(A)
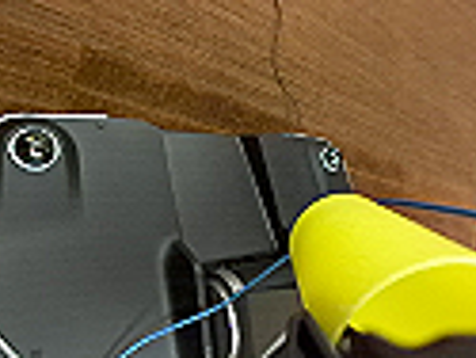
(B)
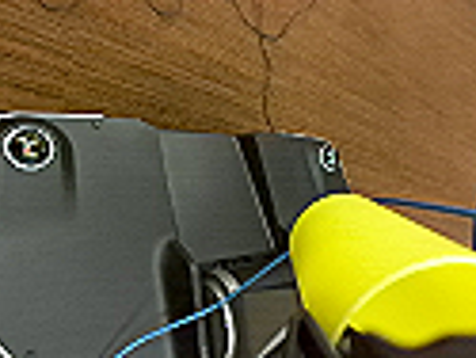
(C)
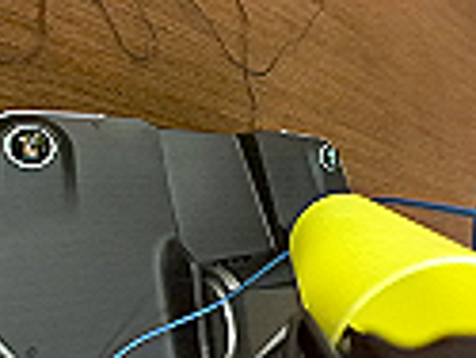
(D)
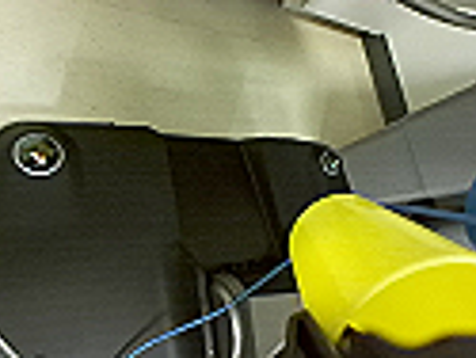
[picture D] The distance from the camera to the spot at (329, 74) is 110.5 cm.
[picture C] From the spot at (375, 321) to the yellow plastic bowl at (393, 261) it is 5.7 cm.
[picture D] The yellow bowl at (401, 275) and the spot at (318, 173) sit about 61.1 cm from each other.
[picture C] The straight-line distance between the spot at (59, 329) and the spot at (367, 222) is 37.7 cm.
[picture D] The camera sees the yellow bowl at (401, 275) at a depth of 11.7 cm.
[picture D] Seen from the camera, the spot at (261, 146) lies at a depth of 66.1 cm.
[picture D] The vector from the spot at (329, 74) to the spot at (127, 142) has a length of 80.6 cm.
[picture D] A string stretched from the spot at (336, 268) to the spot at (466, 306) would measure 5.3 cm.
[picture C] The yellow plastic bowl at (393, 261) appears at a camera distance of 13.8 cm.
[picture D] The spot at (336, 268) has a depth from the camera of 14.2 cm.
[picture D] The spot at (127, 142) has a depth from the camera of 50.4 cm.
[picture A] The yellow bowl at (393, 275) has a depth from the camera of 14.6 cm.
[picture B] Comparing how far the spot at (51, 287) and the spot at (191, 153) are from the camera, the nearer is the spot at (51, 287).
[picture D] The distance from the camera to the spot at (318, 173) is 71.6 cm.
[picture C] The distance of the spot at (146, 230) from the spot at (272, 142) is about 31.9 cm.
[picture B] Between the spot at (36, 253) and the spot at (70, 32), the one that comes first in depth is the spot at (36, 253).
